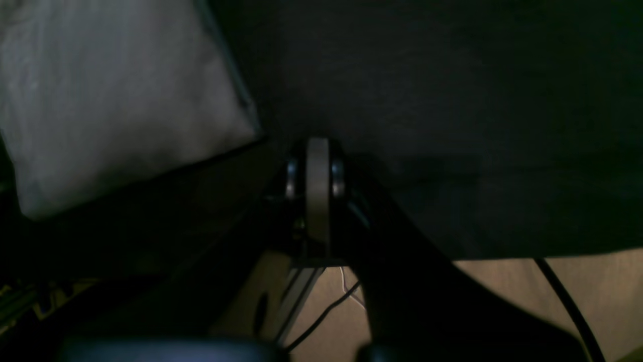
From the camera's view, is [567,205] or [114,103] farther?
[114,103]

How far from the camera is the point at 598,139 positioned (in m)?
0.133

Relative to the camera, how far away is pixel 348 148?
0.171m

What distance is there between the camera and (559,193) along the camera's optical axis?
146mm

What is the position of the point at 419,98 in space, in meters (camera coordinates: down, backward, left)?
(-0.045, -0.151, -0.053)

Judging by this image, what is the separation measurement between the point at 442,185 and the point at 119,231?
0.288 metres

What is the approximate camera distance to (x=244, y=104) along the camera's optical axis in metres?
0.179

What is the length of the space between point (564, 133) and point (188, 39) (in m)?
0.219

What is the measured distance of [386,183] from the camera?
6.76 inches

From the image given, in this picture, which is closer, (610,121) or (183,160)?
(610,121)

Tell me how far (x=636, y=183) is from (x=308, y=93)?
17.7 centimetres

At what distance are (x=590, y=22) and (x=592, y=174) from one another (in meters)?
0.072

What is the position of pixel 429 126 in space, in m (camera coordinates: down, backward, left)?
(-0.031, -0.154, -0.060)

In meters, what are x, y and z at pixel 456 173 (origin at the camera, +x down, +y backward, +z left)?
(-0.004, -0.157, -0.077)

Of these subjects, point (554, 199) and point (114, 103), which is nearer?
point (554, 199)

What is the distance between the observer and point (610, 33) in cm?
12.0

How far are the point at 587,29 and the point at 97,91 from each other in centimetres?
29.9

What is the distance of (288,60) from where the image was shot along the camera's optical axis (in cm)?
16.4

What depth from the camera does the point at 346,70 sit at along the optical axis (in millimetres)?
156

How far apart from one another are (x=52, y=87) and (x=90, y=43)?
0.189 feet

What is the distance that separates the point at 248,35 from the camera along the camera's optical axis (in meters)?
0.166
